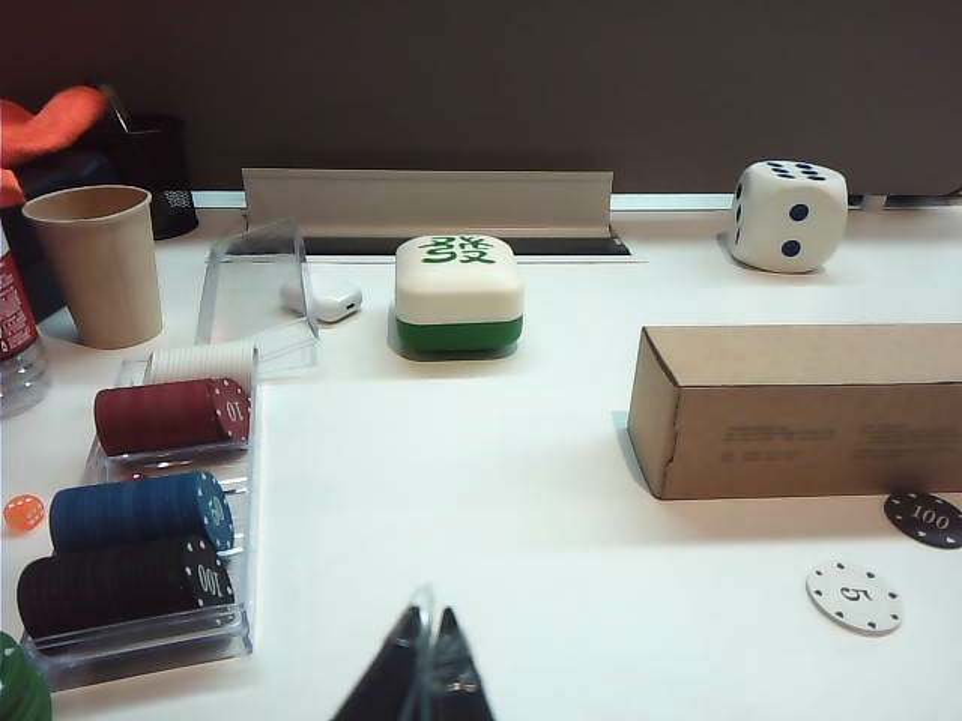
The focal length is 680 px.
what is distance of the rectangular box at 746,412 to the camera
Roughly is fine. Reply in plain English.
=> The depth is 32 centimetres.
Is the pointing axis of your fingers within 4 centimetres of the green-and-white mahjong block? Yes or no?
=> No
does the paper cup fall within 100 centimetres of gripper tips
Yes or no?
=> Yes
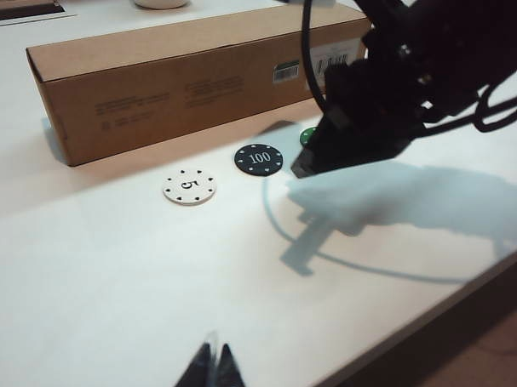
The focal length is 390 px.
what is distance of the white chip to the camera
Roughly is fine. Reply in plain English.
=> The depth is 28 centimetres.
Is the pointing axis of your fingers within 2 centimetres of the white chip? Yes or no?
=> No
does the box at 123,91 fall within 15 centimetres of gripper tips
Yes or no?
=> No
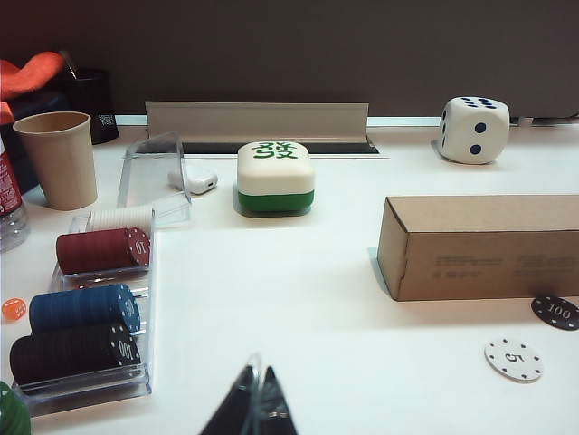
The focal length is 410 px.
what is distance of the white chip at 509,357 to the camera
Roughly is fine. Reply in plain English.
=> The depth is 29 centimetres.
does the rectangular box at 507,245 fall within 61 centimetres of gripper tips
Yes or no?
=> Yes
